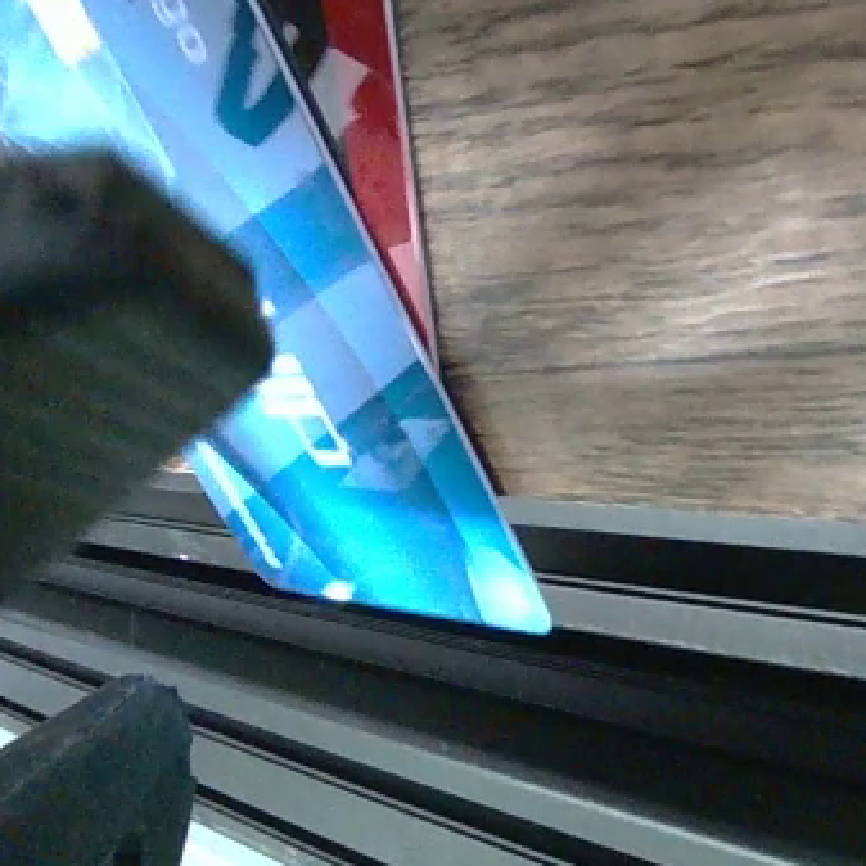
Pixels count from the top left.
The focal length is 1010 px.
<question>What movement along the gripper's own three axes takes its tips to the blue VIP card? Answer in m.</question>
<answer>0.046 left, 0.062 up and 0.027 forward</answer>
